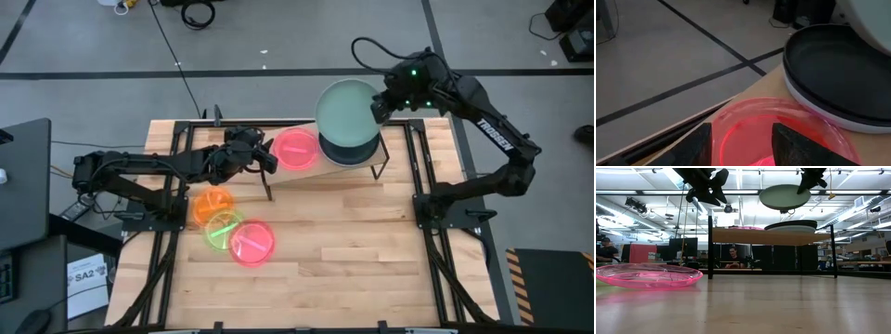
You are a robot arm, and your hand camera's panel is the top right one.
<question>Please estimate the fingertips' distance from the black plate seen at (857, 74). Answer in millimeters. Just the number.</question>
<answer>269</answer>
